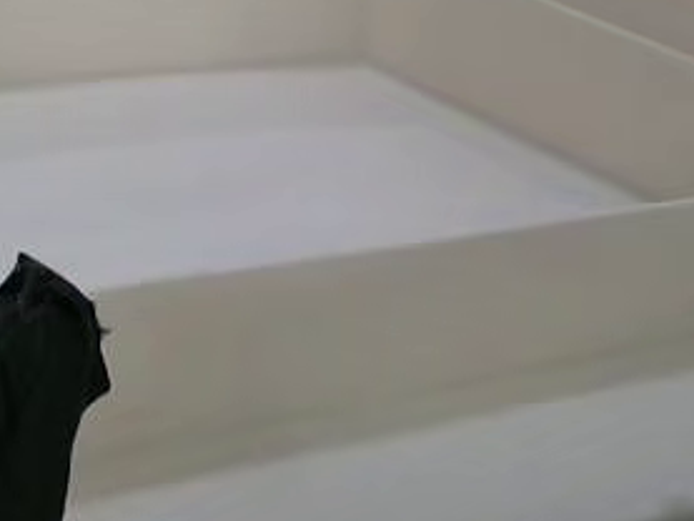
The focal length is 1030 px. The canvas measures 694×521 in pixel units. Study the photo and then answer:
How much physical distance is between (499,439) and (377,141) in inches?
3.24

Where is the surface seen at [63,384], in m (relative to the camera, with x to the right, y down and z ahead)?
(-0.026, 0.011, 0.094)

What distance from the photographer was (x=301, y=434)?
5.92 inches

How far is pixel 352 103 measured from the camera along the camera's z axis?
22.6cm

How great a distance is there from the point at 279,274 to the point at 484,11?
0.113 m

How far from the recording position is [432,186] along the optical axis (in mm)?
207

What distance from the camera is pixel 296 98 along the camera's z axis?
8.83 inches

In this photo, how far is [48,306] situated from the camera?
9.1 cm

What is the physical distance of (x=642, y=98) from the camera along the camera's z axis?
20.8 cm

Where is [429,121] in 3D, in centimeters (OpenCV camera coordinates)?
(1.8, -3.1, 22.5)

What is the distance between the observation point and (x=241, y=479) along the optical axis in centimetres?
14.2

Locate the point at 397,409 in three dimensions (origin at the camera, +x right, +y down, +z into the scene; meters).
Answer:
(0.008, 0.023, 0.156)

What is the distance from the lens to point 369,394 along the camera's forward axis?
15.4 cm

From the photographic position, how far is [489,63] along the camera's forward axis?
0.736ft
